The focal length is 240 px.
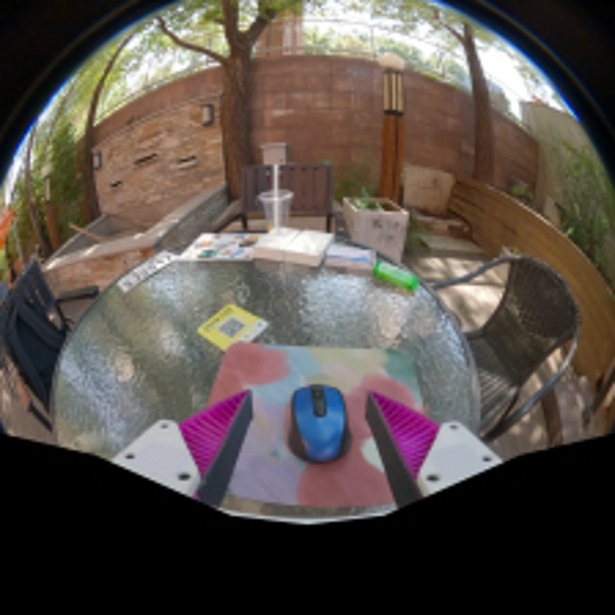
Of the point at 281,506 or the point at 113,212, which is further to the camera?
the point at 113,212

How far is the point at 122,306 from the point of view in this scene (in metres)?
0.397

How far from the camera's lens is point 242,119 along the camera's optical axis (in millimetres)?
2289

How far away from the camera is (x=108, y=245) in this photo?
1493 mm

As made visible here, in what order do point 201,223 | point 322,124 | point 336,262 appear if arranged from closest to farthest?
point 336,262, point 201,223, point 322,124

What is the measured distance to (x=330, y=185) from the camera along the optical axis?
1122mm

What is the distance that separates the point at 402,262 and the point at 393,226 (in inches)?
19.36

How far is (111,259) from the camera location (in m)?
1.442

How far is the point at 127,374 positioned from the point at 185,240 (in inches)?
75.73

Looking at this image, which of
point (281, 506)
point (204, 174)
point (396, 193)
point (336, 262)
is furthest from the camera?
point (204, 174)

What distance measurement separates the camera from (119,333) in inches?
13.27

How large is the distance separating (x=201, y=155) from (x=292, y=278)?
313.9cm

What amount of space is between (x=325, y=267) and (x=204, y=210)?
2250 mm

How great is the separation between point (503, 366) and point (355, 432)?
2.658 ft

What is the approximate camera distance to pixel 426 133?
7.961 feet

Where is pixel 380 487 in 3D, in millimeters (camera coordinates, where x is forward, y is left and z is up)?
(177, -71, -178)

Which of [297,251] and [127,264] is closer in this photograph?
[297,251]

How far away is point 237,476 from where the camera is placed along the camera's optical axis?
18.8 centimetres

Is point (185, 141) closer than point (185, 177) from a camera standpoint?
Yes

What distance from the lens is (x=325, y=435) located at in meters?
0.198

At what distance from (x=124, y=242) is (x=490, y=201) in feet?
12.461

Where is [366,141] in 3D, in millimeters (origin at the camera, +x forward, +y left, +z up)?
(2615, -794, 2241)

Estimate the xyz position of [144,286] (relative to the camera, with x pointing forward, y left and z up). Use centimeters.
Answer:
(45.1, 37.1, 4.5)
